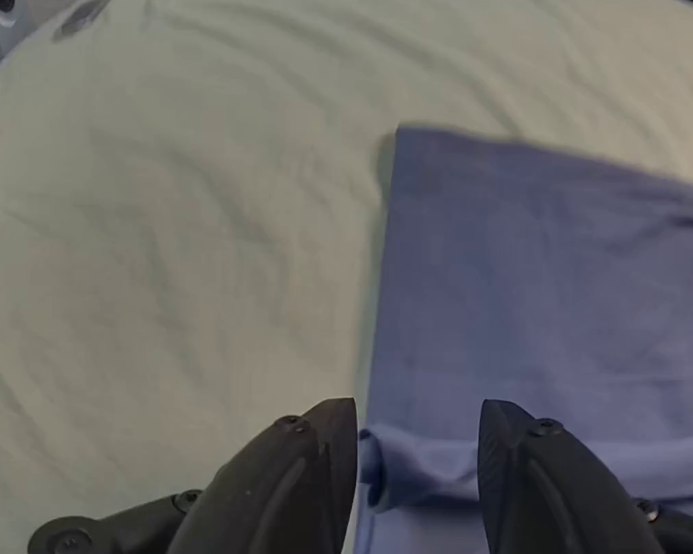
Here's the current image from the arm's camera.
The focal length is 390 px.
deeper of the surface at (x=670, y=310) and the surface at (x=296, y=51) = the surface at (x=296, y=51)
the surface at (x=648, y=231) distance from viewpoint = 19.8 cm
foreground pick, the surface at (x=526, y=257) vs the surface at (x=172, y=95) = the surface at (x=526, y=257)
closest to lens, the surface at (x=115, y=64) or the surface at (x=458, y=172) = the surface at (x=458, y=172)
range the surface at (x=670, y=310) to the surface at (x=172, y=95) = 40.3 cm
